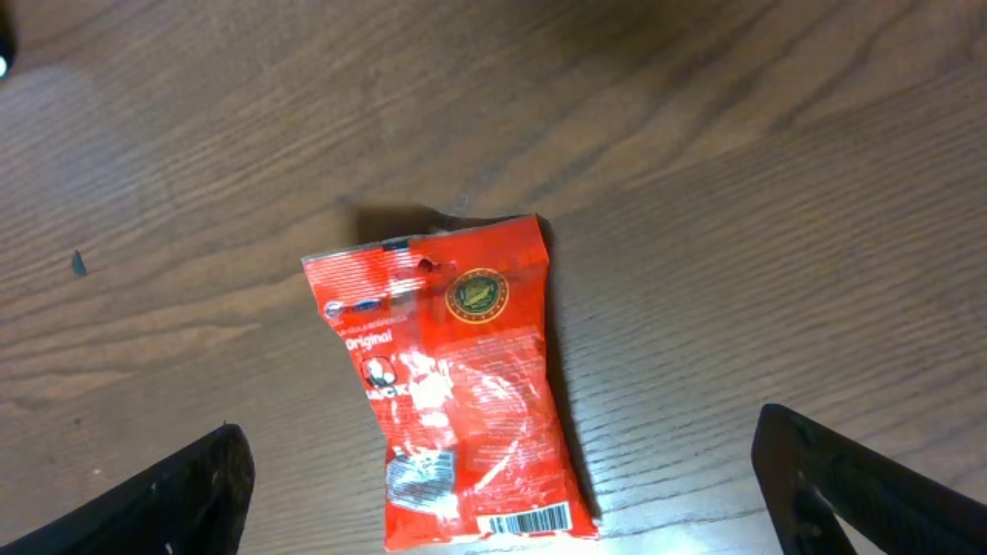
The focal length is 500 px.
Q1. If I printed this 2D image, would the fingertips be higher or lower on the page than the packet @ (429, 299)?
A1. The fingertips are lower in the 2D image.

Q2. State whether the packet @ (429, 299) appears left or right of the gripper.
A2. To center on the packet @ (429, 299), the arm must translate left.

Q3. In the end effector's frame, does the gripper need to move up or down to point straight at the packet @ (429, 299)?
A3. For pointing at the packet @ (429, 299), the required vertical shift in gripper coordinates is down.

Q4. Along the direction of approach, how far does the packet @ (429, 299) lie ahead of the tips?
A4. Along where the gripper points, the separation between its tips and the packet @ (429, 299) is 5.3 inches.

